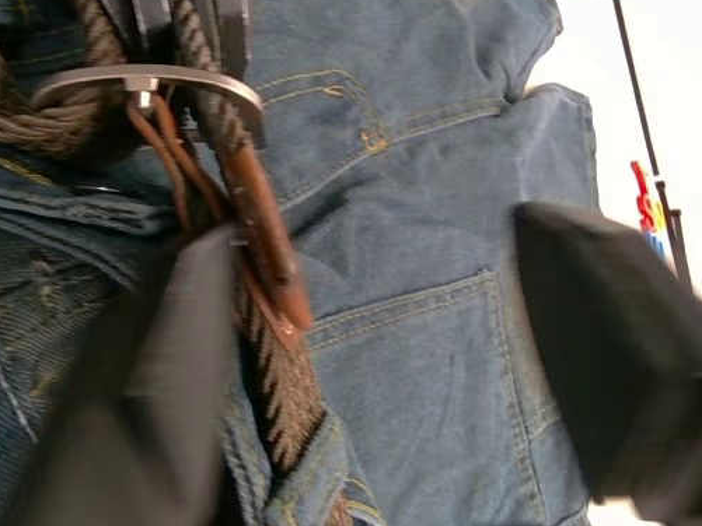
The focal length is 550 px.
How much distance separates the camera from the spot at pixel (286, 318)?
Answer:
~0.118 m
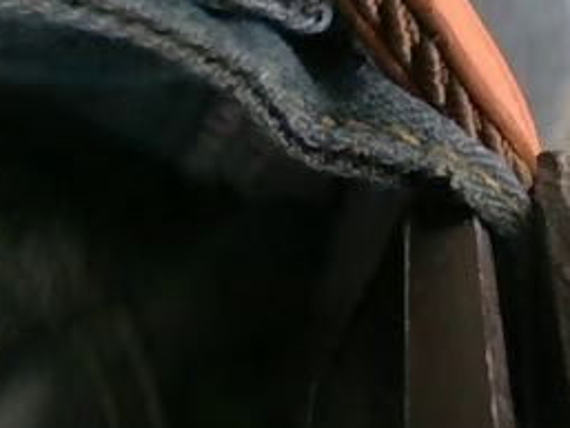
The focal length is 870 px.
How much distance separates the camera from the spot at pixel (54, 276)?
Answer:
~0.118 m
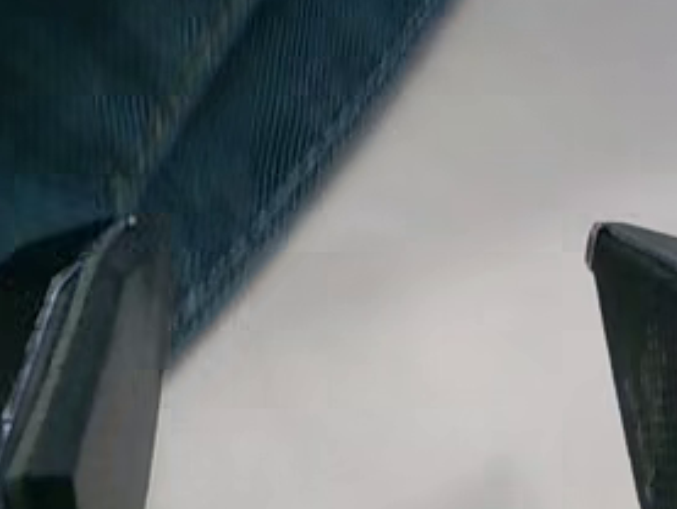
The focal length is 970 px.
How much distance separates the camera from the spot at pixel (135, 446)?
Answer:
~0.076 m
